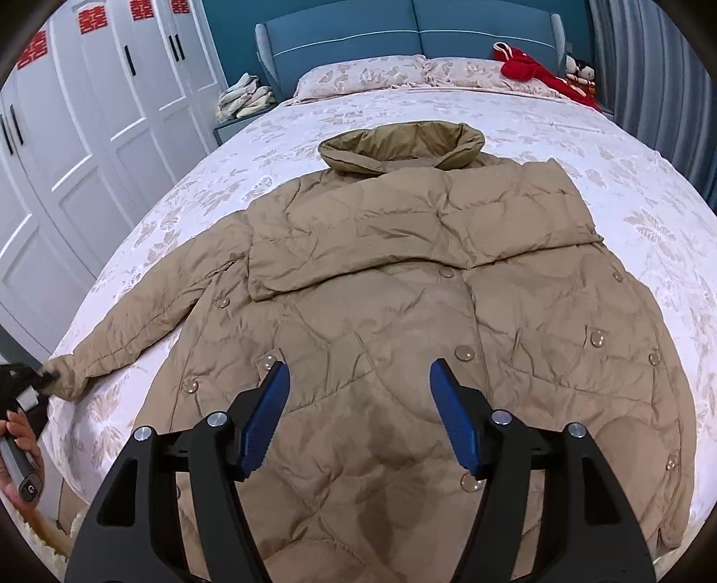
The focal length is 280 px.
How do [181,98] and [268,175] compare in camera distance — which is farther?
[181,98]

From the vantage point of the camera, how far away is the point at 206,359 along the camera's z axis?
0.696 ft

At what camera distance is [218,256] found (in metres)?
0.308

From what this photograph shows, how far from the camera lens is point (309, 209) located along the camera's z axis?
28.4 cm

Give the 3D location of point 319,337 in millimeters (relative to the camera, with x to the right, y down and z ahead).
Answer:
(-29, 35, 206)

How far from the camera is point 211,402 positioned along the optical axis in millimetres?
185

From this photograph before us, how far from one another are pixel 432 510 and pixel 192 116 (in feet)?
6.565

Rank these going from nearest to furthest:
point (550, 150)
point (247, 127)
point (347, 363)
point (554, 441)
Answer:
point (554, 441)
point (347, 363)
point (550, 150)
point (247, 127)

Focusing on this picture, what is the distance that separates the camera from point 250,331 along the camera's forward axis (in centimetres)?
22.7

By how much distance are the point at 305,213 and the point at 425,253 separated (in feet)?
0.442

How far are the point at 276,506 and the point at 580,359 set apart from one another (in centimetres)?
23.0

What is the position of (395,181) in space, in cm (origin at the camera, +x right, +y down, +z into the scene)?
(4.3, -12.6, 29.9)

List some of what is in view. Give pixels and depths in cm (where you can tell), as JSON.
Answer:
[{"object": "flowered bedspread", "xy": [627, 148]}, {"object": "tan padded coat", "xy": [403, 278], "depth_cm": 22.4}]

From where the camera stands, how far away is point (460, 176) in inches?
11.55

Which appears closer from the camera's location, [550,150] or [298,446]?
[298,446]

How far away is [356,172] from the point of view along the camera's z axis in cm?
37.1

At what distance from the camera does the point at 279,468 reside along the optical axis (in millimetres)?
146

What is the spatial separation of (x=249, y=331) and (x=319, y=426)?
0.110 m
